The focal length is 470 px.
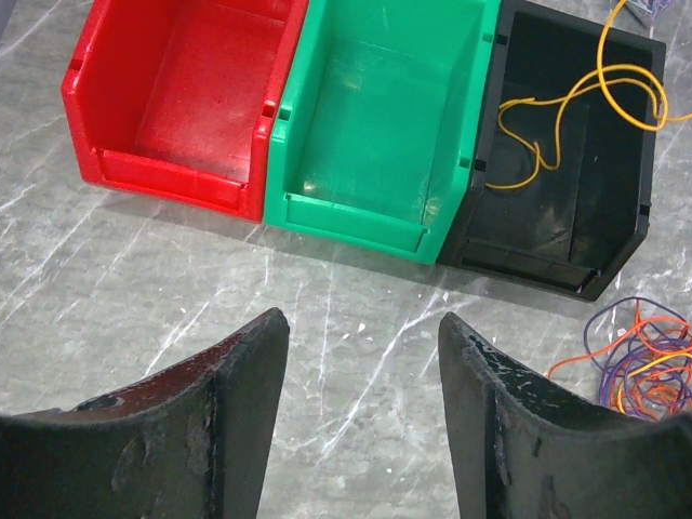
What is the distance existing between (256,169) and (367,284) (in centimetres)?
11.6

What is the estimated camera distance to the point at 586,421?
0.061 m

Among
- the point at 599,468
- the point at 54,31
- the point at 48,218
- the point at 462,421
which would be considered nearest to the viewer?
the point at 599,468

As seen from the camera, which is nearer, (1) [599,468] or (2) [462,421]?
(1) [599,468]

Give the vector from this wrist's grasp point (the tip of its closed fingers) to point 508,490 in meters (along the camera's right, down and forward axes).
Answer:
(0.018, 0.016, -0.083)

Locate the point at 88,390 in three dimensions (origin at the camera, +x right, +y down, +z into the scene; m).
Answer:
(-0.173, 0.089, 0.326)

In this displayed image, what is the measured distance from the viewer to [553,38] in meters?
0.315

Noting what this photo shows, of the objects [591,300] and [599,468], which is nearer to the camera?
[599,468]

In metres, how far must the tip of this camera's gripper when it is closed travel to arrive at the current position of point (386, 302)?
0.198

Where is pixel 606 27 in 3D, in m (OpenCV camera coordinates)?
(0.174, -0.155, 0.297)

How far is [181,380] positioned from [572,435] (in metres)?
0.069

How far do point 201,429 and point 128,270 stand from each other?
0.960 feet

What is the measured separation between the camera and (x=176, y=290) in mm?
340

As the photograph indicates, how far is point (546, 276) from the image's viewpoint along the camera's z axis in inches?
12.48

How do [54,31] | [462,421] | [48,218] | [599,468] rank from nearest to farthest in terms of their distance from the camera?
[599,468] < [462,421] < [48,218] < [54,31]

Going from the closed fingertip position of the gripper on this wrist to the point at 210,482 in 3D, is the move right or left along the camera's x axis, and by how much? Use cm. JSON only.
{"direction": "left", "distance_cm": 2.9}

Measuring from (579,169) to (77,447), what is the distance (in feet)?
1.307

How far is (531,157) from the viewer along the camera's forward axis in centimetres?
36.8

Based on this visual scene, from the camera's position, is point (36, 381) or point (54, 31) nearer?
point (36, 381)

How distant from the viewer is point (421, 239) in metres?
0.308

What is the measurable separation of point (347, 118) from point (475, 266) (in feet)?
0.496

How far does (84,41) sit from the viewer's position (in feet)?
0.927

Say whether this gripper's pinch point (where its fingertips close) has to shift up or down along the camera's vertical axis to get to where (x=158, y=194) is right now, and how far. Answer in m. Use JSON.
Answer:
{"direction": "up", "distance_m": 0.062}

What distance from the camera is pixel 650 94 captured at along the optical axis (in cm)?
29.7

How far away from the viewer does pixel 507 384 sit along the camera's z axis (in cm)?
8.3

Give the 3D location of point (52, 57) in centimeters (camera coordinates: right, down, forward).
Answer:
(-21.8, -15.0, 36.3)

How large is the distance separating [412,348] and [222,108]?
23.0 cm
